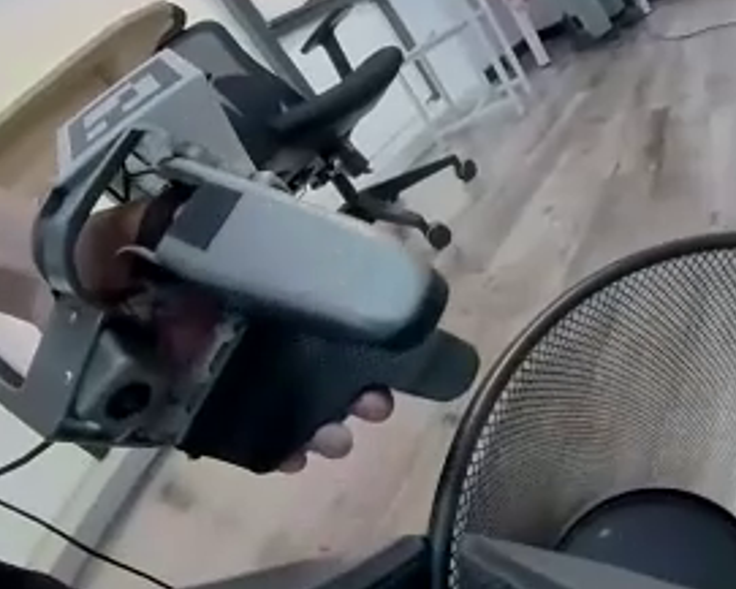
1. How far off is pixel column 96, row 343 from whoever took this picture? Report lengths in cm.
12.9 cm
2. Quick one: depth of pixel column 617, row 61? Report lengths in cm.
143.3 cm
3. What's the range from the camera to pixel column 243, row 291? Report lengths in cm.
10.0 cm
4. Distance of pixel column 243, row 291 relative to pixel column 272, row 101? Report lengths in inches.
56.3 in
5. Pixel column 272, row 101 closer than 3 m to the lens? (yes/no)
Yes
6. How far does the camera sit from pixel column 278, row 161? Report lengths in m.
0.953 m
